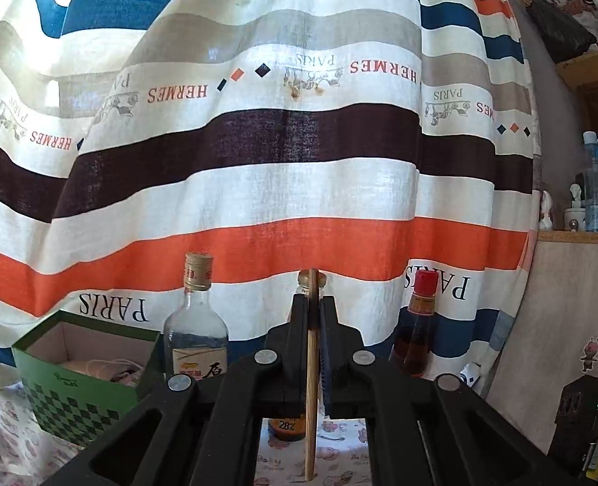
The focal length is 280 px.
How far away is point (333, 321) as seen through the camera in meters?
0.10

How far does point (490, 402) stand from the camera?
0.34 m

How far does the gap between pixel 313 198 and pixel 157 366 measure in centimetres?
27.9

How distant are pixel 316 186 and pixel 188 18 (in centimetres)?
25.9

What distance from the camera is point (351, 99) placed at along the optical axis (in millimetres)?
277

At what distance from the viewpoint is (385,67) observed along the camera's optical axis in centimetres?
25.8

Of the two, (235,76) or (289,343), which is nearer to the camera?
(289,343)

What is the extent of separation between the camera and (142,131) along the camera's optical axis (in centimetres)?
24.6

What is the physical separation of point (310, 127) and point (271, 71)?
3.25 inches

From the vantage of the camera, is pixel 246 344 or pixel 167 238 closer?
pixel 167 238

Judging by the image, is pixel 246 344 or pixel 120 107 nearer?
pixel 120 107

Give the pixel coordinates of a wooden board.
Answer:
(558, 313)

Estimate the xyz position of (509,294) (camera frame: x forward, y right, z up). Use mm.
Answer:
(348, 340, -88)

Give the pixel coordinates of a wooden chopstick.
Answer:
(311, 403)

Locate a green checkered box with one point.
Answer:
(82, 380)

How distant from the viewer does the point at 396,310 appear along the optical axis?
1.046ft

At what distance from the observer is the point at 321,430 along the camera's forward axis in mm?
346

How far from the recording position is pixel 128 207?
0.28 metres

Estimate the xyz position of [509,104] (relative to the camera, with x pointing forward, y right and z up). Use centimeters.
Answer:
(33.6, 36.9, 24.0)

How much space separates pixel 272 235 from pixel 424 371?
318 millimetres
